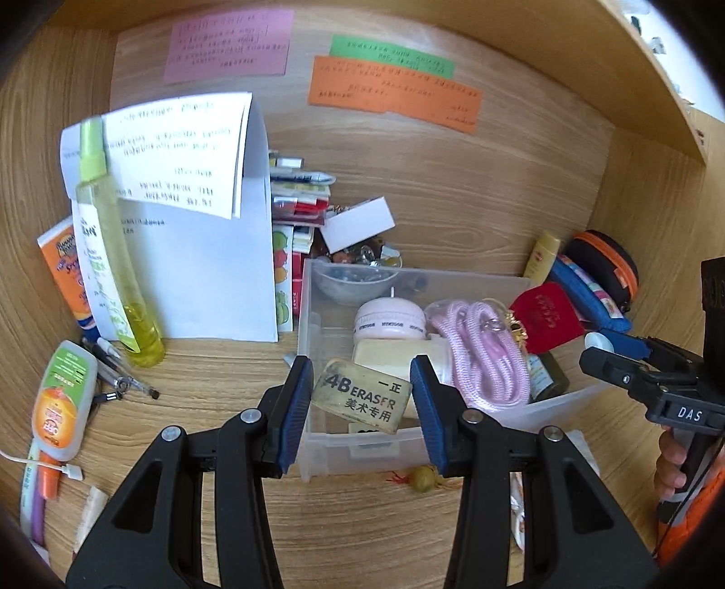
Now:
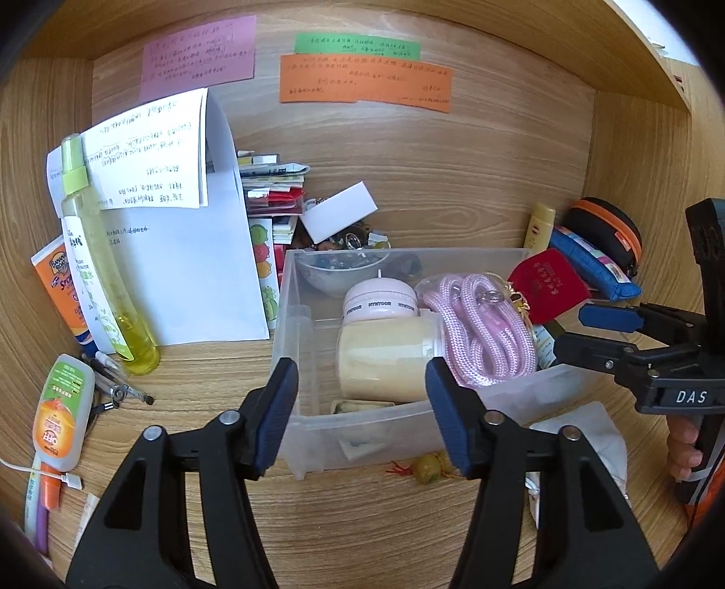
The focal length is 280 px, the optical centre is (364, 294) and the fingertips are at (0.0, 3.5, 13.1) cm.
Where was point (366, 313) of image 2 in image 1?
[379, 331]
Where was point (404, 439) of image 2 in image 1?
[404, 450]
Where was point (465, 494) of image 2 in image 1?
[453, 503]
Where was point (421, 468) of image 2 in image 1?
[417, 478]
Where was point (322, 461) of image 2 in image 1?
[328, 466]
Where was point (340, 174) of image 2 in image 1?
[360, 183]
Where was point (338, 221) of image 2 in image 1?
[356, 234]
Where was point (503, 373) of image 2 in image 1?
[500, 397]
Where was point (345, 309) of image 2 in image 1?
[357, 324]
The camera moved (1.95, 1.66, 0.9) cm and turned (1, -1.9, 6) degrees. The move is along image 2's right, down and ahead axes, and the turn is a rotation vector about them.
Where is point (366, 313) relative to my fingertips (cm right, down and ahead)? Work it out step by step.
In image 1: (379, 331)
Lens distortion: small
With the camera's turn undone = (379, 331) rotated by (-1, 1.9, -6) degrees = (392, 334)
Shift in x = 392 - 366 = 26 px
Pixels from centre = 392 - 364 = 28 px
Depth = (focal length * move right - pixels from centre * move ahead) / shift = (280 * 1.95 - 28 * 0.9) / 26 = (546 - 25.2) / 26 = 520.8 / 26 = 20.0 cm
Right of the camera = (x - centre x) * depth / focal length = (366 - 364) * 20.0 / 280 = 0.1 cm
Down from the camera = (y - centre y) * depth / focal length = (313 - 294) * 20.0 / 280 = 1.4 cm
Offset = (right, down, depth) - fingertips = (0.1, 1.4, 20.0) - (0.0, 3.5, 13.1) = (0.1, -2.1, 6.9) cm
Between the fingers? no
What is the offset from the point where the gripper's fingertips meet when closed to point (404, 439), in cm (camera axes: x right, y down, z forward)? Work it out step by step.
In image 1: (404, 450)
Lens distortion: too large to triangulate
Depth ~ 13.3 cm
Right of the camera ~ 2.1 cm
Down from the camera ~ 7.7 cm
Offset = (right, down, depth) - fingertips = (2.1, 7.7, 13.3) - (0.0, 3.5, 13.1) = (2.1, 4.2, 0.2) cm
Between the fingers? no
